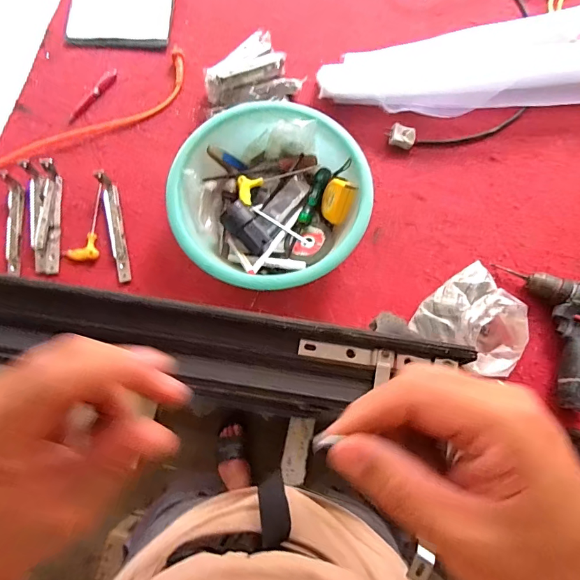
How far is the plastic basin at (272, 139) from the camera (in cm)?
68.3
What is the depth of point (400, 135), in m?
0.743
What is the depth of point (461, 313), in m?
0.606
